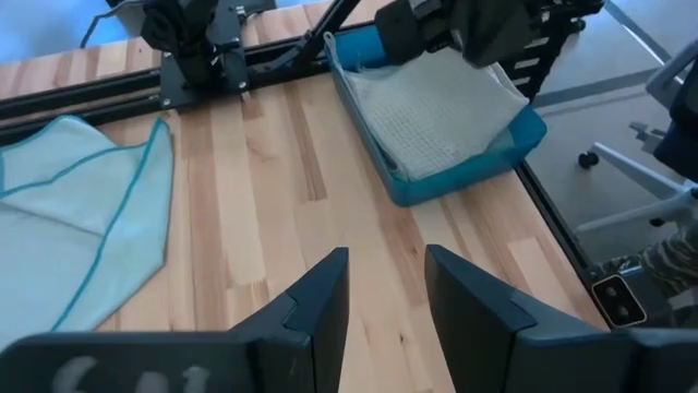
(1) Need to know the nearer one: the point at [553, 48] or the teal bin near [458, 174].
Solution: the teal bin near [458, 174]
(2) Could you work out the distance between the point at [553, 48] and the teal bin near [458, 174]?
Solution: 0.397 meters
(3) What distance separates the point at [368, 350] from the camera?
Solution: 0.341 meters
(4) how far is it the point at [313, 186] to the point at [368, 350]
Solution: 0.201 meters
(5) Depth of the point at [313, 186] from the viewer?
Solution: 0.439 meters
